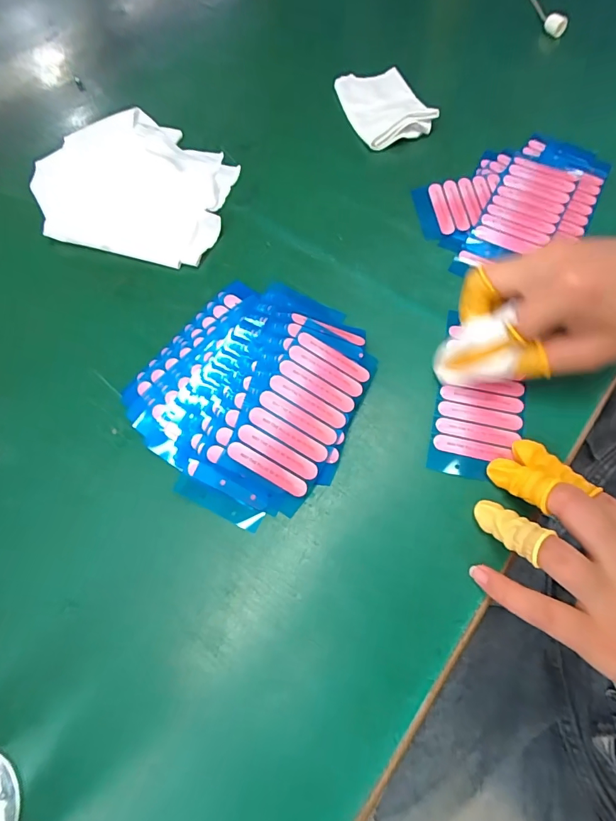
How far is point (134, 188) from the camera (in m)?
0.35
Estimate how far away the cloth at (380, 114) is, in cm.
38.4
